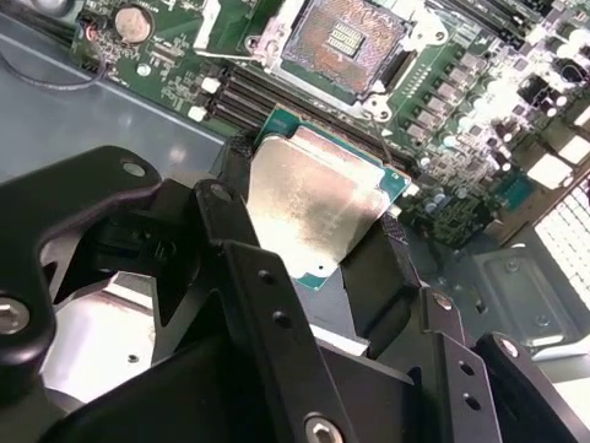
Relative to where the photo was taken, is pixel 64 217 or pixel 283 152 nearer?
pixel 64 217

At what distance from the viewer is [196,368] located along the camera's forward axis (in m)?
0.07

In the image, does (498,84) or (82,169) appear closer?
(82,169)

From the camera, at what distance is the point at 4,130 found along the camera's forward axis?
216 mm

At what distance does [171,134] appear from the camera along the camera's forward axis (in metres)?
0.29

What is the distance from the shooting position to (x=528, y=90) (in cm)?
30.5

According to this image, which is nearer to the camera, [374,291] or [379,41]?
[374,291]

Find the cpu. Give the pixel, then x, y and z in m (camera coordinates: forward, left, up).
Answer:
(318, 210), at (0.151, -0.007, 0.003)

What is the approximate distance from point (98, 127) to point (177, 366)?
218 mm

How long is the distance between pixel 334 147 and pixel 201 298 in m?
0.07

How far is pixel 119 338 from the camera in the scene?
0.43 metres

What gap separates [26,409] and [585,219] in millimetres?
306

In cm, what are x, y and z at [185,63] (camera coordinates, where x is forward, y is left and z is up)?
(29.4, 6.7, 9.7)

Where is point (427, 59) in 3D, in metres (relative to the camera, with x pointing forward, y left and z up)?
(0.294, -0.079, 0.097)

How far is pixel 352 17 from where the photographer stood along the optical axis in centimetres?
27.7

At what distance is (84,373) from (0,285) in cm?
40.1

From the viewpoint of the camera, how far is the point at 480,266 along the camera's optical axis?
0.31 m

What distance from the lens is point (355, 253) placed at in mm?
158
